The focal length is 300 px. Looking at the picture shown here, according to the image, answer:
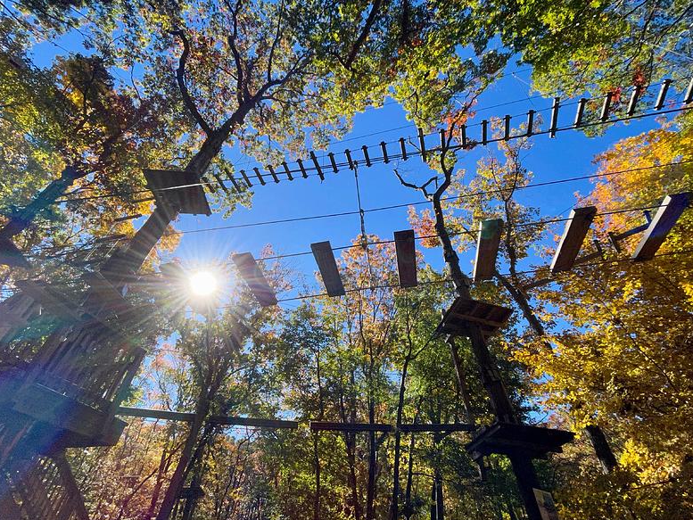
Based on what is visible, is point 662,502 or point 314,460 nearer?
point 662,502

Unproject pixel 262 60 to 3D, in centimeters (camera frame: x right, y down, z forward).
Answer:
(-356, -843, 1263)

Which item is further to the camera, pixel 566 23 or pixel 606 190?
pixel 606 190

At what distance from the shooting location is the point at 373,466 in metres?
12.1

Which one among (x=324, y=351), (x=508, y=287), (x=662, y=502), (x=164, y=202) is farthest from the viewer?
(x=324, y=351)

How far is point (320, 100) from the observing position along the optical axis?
43.6 feet

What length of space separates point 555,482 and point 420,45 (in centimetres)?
2030

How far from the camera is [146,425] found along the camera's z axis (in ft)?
82.9

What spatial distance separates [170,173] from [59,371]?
14.6ft

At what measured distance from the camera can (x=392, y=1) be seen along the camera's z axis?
380 inches

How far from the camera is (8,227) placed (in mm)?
10330

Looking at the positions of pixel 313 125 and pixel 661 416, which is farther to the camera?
pixel 313 125

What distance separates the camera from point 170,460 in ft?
52.2

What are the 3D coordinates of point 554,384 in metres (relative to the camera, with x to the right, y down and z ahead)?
(4.83, 2.91, 7.11)

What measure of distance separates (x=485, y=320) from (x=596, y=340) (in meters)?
2.64

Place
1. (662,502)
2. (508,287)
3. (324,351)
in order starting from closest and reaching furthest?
(662,502) → (508,287) → (324,351)

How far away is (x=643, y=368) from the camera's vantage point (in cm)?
597

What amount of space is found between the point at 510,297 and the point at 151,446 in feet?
83.1

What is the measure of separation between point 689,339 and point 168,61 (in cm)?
1808

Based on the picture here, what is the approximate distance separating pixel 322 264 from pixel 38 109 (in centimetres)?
1339

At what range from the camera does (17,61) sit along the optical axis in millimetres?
10610

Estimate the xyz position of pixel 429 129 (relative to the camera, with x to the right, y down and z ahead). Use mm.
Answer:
(3044, -4796, 11129)

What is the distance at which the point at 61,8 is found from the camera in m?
9.89
